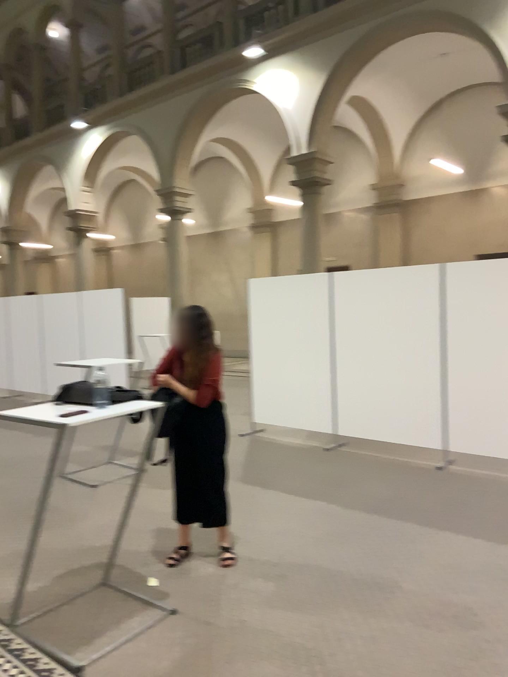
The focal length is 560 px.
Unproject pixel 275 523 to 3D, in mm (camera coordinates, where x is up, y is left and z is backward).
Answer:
(-1367, -158, -4008)

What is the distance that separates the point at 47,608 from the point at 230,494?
1889 millimetres

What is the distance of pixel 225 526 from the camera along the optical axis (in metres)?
3.54

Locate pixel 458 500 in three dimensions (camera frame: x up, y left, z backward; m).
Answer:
(-1.31, -1.59, -4.38)

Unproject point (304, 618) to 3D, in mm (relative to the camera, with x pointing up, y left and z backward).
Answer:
(-1427, -255, -2801)

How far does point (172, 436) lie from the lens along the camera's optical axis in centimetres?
337

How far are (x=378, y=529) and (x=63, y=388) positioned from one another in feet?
7.57

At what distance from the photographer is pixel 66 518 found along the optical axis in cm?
420

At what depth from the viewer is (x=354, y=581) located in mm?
3156

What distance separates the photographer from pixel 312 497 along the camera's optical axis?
14.8 feet

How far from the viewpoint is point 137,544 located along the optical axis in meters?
3.73

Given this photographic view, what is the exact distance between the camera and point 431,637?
8.64ft

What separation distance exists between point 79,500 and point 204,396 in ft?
6.44

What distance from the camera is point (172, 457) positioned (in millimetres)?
3469

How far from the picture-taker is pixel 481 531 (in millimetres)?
3797

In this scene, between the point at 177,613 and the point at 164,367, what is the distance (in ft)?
4.49

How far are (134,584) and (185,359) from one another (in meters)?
1.30
